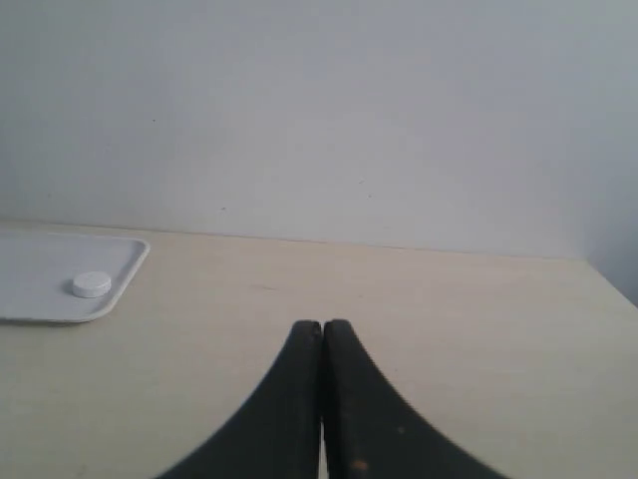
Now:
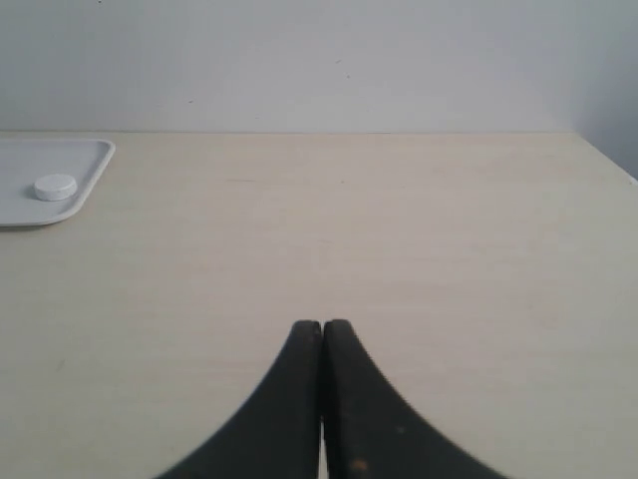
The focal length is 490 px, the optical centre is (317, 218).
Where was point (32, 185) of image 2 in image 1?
[70, 281]
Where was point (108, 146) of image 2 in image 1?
[143, 245]
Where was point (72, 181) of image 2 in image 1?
[107, 279]
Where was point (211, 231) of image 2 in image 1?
[233, 339]
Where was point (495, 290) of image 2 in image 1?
[506, 426]
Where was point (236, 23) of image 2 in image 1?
[273, 145]
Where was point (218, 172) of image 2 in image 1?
[243, 278]
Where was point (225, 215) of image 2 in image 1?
[247, 323]
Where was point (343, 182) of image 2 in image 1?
[360, 296]
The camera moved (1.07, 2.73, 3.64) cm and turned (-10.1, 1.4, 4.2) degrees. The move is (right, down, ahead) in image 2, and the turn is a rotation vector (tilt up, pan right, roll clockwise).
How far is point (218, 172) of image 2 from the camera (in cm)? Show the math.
Match in image 1: (243, 278)
Lens distortion: small
Corrected for the turn = (243, 278) rotated by (10.1, -1.4, -4.2) degrees = (233, 197)
Parallax in y = 197 - 172 = 25 px
Pixels from centre = 197 - 218 = -21 px
Depth = (focal length * move down - pixels from centre * move ahead) / parallax = (490 * 2.73 - (-21) * 3.64) / 25 = (1337.7 - (-76.44)) / 25 = 1414.14 / 25 = 56.6 cm
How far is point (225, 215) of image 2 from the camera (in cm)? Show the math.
Match in image 1: (247, 323)
Lens distortion: small
Corrected for the turn = (247, 323) rotated by (10.1, -1.4, -4.2) degrees = (241, 240)
Parallax in y = 240 - 215 = 25 px
Pixels from centre = 240 - 218 = 22 px
Depth = (focal length * move down - pixels from centre * move ahead) / parallax = (490 * 2.73 - 22 * 3.64) / 25 = (1337.7 - 80.08) / 25 = 1257.62 / 25 = 50.3 cm
